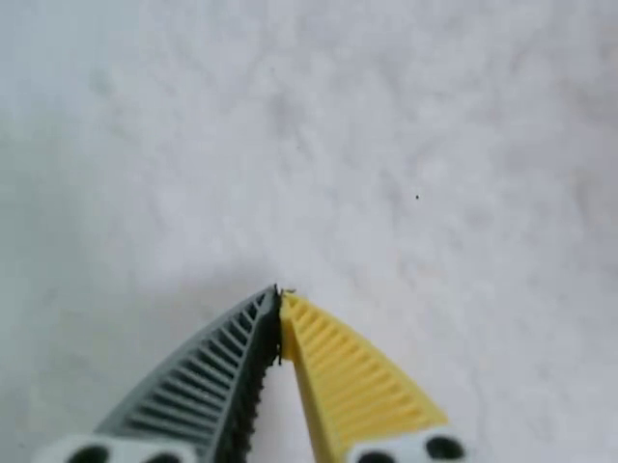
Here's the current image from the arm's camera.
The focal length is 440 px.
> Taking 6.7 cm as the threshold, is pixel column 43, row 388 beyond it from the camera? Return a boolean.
True
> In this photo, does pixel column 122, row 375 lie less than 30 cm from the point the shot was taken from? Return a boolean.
True
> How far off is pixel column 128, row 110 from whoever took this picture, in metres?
0.147 m
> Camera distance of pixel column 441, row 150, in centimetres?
13.9 cm
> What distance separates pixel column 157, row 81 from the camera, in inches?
5.8 in
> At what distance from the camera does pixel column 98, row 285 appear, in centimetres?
14.1 cm
